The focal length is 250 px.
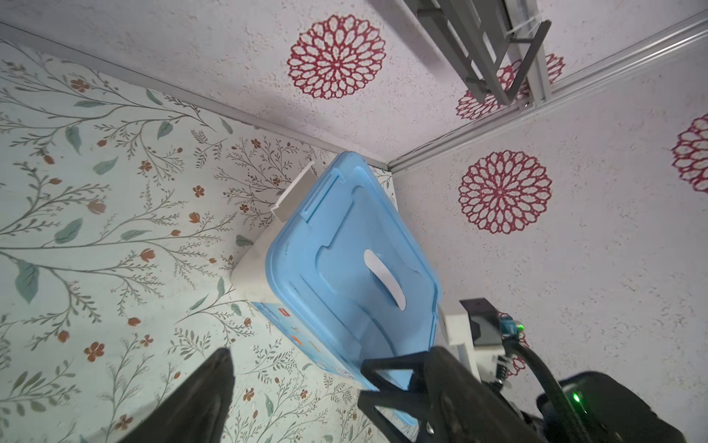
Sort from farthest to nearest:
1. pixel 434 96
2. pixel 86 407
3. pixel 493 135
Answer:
pixel 493 135 > pixel 434 96 > pixel 86 407

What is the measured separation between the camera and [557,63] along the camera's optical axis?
0.511m

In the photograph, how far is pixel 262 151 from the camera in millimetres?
482

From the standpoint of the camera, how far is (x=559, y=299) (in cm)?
57.9

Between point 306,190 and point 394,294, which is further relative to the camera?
point 394,294

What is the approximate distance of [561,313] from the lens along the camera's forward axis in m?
0.575

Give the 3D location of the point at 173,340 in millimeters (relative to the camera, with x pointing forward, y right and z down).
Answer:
(319, -204, 145)

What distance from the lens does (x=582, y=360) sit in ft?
1.798

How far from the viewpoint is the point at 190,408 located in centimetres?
6.8

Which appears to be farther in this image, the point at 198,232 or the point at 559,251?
the point at 559,251

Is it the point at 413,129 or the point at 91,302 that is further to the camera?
the point at 413,129

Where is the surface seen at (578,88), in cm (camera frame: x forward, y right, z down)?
(55.2, 54.9, -27.4)

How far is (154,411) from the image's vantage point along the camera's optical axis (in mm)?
62

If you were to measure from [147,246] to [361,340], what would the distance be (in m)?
0.294

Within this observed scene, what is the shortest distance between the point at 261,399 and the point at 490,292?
0.622 meters

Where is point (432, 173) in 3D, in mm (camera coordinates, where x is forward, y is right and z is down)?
(799, 321, -140)

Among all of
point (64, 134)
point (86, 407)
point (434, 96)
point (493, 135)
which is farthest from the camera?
point (493, 135)

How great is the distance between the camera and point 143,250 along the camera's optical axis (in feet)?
1.043

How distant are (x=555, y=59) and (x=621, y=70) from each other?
149mm

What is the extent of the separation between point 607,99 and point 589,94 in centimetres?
3.2

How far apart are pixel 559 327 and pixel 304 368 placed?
596 millimetres

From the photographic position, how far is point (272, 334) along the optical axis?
0.413 meters

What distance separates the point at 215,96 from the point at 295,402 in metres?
0.514
